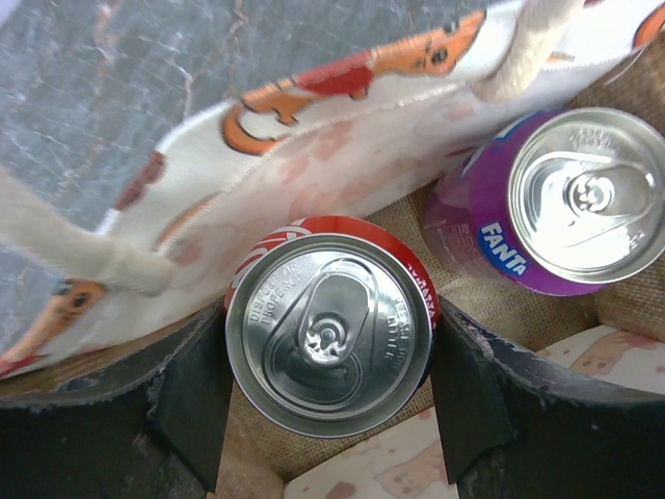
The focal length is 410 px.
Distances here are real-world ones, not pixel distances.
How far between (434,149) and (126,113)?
0.609 ft

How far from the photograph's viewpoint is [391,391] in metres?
0.105

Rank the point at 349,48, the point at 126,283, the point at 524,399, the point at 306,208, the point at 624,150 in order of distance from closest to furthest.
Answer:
the point at 524,399, the point at 126,283, the point at 624,150, the point at 306,208, the point at 349,48

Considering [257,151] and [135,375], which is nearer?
[135,375]

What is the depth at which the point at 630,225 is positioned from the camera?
12.5cm

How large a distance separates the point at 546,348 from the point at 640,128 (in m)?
0.143

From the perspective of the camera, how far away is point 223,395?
11.8 cm

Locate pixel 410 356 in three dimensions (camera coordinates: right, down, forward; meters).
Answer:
(0.019, 0.028, 0.106)

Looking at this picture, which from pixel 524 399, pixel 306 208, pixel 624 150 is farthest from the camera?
pixel 306 208

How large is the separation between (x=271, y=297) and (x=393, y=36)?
196 mm

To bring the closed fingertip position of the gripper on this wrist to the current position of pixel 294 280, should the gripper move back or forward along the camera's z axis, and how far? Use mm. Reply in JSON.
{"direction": "back", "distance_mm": 43}

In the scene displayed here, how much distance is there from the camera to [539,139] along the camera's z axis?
0.127 metres

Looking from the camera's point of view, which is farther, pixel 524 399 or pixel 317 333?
pixel 317 333

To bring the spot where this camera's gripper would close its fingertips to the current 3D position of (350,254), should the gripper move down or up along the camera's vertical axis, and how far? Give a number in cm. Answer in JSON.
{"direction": "up", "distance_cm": 1.8}

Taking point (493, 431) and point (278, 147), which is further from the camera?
point (278, 147)

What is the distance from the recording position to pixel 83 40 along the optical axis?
0.240m

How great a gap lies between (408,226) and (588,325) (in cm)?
11.8

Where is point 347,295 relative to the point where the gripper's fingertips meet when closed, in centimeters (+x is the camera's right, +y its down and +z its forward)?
(0.5, -0.7, -4.4)

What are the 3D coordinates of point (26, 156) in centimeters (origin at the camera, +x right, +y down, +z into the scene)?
(-18.7, -5.5, 24.0)

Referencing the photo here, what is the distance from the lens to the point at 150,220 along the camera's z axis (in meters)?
0.098

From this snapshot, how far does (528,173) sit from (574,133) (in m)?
0.019

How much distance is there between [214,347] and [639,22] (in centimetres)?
13.3

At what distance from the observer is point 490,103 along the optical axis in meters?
0.113

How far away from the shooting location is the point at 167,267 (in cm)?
10.9

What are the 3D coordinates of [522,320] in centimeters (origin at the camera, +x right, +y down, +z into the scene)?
(10.5, 4.1, 23.2)

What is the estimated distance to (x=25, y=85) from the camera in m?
0.240

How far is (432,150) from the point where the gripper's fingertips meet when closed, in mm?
74
